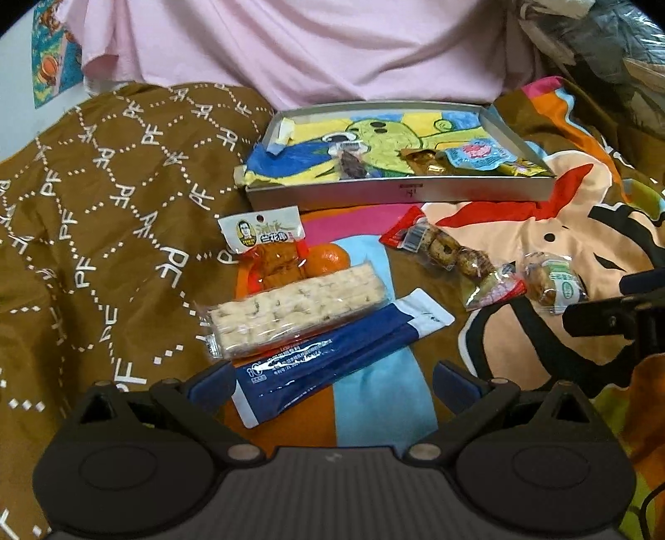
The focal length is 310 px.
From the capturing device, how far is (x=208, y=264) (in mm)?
243

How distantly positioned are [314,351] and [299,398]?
35 millimetres

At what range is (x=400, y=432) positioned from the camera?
159 mm

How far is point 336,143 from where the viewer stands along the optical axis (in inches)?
15.66

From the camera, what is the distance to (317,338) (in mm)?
210

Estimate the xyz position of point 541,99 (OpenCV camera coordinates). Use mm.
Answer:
(347, -317, 356)

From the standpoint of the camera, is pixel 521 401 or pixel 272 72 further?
pixel 272 72

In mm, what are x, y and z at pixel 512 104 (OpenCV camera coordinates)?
(306, -318, 397)

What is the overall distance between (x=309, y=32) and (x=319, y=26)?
0.074 feet

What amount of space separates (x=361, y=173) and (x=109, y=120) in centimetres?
34.9

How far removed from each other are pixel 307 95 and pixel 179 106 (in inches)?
9.02

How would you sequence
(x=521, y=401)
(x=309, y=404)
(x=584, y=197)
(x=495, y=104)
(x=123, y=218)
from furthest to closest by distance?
(x=495, y=104), (x=584, y=197), (x=123, y=218), (x=309, y=404), (x=521, y=401)

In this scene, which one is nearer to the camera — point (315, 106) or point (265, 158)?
point (265, 158)

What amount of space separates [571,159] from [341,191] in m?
0.332

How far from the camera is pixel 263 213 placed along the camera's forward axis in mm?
277

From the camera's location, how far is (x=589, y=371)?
16.3 centimetres

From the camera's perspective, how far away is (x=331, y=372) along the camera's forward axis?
19.6cm

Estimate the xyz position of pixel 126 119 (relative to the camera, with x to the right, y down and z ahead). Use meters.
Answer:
(-0.278, -0.227, 0.295)

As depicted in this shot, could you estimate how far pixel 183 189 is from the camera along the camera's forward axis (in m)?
0.269

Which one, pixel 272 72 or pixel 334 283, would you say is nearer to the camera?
pixel 334 283

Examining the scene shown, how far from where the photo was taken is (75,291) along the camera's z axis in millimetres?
203

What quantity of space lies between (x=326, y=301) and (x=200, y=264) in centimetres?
10.9

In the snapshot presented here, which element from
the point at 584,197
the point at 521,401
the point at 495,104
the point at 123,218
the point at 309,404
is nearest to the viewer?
the point at 521,401
